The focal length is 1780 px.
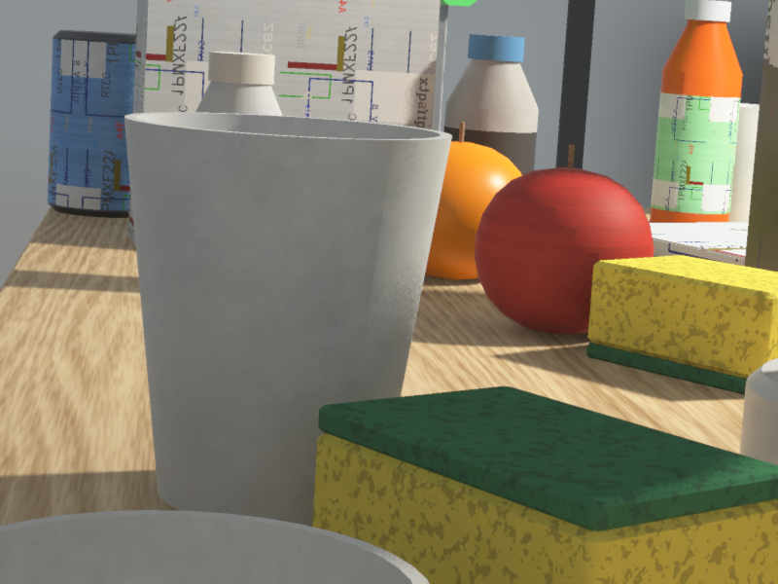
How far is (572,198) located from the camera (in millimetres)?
734

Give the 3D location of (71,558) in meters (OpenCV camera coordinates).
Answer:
(-0.059, 0.050, 0.331)

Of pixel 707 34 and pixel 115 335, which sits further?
pixel 707 34

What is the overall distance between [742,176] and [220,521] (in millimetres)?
959

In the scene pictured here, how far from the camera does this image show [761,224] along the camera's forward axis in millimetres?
838

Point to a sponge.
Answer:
(685, 318)

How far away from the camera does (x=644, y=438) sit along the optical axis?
401 millimetres

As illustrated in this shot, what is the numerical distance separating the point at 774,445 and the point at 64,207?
66.7 cm

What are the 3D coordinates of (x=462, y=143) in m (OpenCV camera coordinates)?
(0.037, -0.075, 0.896)

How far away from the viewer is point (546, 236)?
0.729 metres

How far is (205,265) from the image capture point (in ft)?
1.434

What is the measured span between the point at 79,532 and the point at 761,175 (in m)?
0.568

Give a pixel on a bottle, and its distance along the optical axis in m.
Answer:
(697, 121), 1.168 m

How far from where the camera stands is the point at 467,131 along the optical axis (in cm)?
94.8

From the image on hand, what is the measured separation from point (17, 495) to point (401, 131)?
143 millimetres

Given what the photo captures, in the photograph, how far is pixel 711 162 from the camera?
1.172m

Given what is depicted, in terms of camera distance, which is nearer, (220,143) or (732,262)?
(220,143)

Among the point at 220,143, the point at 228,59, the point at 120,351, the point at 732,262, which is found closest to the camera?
the point at 220,143

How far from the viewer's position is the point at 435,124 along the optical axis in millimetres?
1192
